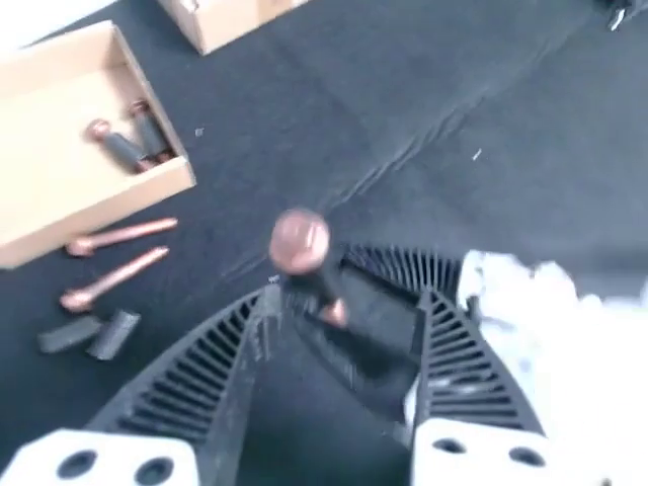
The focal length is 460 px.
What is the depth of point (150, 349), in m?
0.333
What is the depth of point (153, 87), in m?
0.411
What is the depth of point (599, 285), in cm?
35.7
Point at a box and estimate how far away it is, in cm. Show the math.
Pixel: (61, 192)
Edges: (20, 50), (101, 227)
Span in pixels = sqrt((101 - 20)^2 + (227 - 50)^2) = 195 px
Physical span: about 16.4 cm
Depth = focal length * physical span / span in pixels = 460 * 16.4 / 195 = 38.7 cm
